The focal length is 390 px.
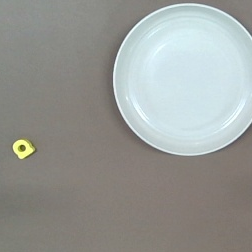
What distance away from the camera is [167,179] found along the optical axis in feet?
1.839

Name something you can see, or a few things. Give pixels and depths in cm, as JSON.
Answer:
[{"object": "beige plate", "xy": [189, 78], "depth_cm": 52.1}, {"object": "yellow round letter", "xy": [24, 149], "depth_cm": 58.3}]

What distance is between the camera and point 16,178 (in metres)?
0.595

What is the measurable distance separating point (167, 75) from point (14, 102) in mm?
216

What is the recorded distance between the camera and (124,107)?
0.527 meters

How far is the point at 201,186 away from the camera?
555mm

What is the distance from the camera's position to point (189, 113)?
20.87 inches

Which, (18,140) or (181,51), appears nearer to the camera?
(181,51)

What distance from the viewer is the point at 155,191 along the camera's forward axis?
1.861ft

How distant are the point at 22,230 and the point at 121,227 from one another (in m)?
0.150

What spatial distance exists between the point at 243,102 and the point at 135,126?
5.90 inches

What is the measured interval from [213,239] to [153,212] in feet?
0.330

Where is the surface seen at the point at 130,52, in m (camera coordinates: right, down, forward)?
(0.008, -0.096, 0.515)

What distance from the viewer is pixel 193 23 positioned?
501mm

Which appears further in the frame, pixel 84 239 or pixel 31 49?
pixel 84 239

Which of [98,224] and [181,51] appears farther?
[98,224]

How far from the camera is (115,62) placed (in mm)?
511

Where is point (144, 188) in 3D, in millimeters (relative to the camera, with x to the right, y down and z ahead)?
(29, 92, 569)
